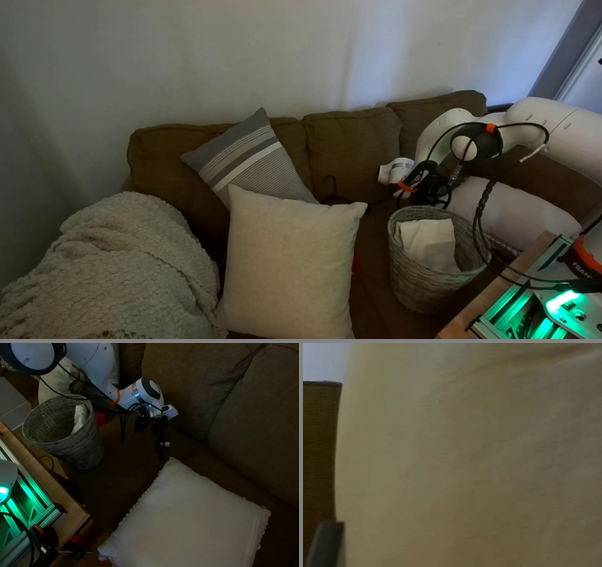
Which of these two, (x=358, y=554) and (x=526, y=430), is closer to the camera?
(x=526, y=430)

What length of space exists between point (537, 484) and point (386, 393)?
118mm

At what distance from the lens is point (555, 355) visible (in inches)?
9.75

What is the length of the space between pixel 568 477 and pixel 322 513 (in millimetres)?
537

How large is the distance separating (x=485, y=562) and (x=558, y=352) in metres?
0.10

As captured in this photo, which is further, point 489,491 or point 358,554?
point 358,554

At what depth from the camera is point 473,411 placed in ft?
0.84

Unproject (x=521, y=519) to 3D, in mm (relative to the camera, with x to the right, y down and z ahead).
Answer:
(29, 28, 232)

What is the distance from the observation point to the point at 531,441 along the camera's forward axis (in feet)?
0.78

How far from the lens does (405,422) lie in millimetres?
287

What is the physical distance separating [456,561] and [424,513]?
3.1cm

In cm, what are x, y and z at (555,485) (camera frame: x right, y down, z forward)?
(4.2, 1.3, 22.7)

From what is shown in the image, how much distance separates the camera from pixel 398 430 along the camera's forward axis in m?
0.29

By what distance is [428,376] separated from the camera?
10.96 inches

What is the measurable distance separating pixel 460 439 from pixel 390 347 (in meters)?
0.09

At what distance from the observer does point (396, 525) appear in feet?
0.94

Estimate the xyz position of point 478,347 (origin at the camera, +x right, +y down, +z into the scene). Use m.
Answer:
(0.012, -0.051, 0.263)

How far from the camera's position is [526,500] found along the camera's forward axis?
232 millimetres

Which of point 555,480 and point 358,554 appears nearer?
point 555,480

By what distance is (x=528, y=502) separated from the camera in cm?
23.2
